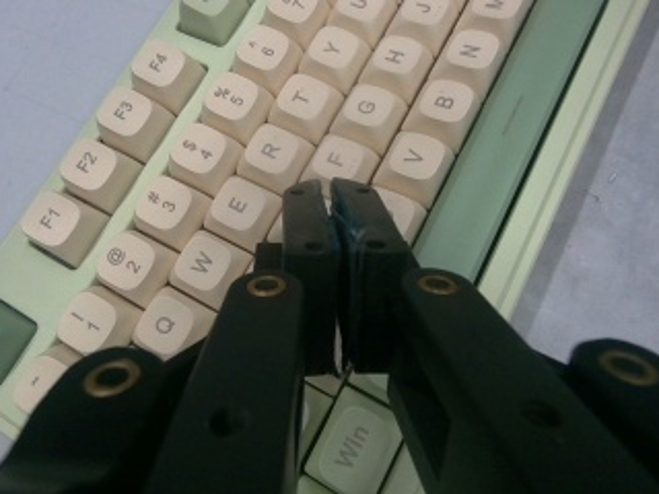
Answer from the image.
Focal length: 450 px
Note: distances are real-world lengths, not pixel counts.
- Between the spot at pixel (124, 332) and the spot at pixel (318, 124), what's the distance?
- 0.079 metres.
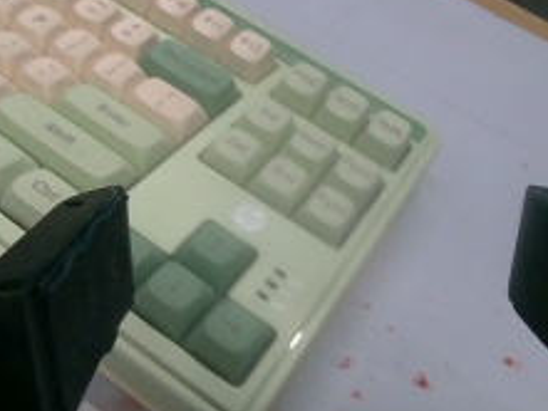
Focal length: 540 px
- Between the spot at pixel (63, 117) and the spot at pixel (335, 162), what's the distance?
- 0.093 metres.
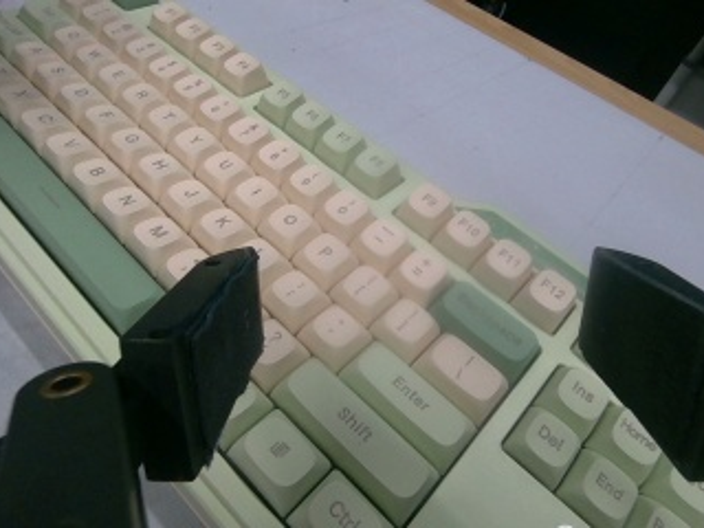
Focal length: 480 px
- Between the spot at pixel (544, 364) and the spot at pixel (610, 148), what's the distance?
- 0.220 metres.
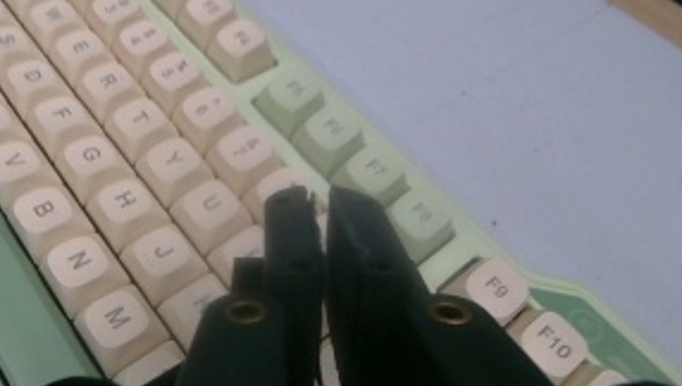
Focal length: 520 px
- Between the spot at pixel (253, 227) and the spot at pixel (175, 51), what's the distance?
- 0.074 metres.
